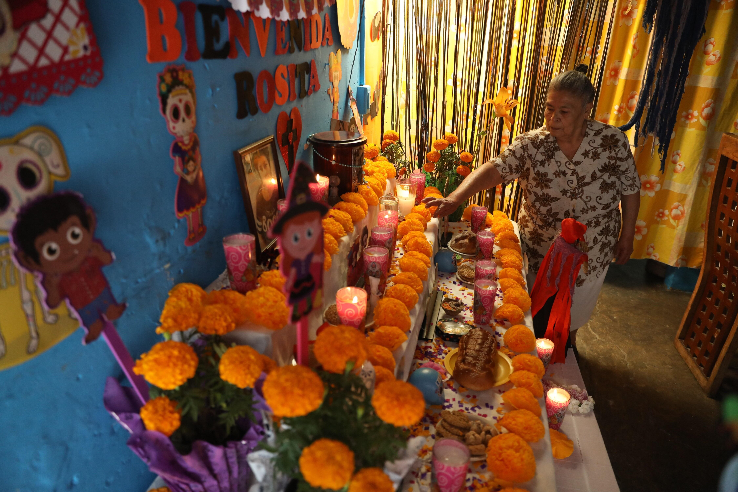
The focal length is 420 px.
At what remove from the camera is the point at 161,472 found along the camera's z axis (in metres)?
0.79

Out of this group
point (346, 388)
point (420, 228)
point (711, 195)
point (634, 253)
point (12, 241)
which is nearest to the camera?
point (12, 241)

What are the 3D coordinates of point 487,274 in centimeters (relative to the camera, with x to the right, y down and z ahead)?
(49, 12, 175)

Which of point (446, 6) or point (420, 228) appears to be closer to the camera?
point (420, 228)

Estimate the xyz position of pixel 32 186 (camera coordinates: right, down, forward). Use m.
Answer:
(-0.53, -0.10, 0.67)

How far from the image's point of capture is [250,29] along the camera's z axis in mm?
1238

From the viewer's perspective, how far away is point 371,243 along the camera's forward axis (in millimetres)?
1638

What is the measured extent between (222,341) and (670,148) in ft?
12.1

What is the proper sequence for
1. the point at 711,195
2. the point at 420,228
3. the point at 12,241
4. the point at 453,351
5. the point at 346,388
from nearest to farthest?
1. the point at 12,241
2. the point at 346,388
3. the point at 453,351
4. the point at 420,228
5. the point at 711,195

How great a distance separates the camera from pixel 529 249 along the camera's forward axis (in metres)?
2.34

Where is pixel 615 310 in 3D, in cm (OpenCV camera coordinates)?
(194, 50, 330)

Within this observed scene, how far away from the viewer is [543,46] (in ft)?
9.33

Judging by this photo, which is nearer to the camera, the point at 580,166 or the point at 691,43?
the point at 580,166

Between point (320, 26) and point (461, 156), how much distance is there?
998 millimetres

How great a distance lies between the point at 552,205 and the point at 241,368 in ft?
6.08

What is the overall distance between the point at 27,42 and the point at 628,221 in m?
2.45

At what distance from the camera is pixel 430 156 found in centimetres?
237

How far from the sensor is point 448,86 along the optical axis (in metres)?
3.09

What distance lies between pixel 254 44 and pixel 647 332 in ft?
10.5

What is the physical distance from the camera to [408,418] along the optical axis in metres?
0.74

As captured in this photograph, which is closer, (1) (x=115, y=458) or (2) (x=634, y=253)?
(1) (x=115, y=458)

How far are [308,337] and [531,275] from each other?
1593 millimetres

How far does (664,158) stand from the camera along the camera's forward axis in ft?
9.91
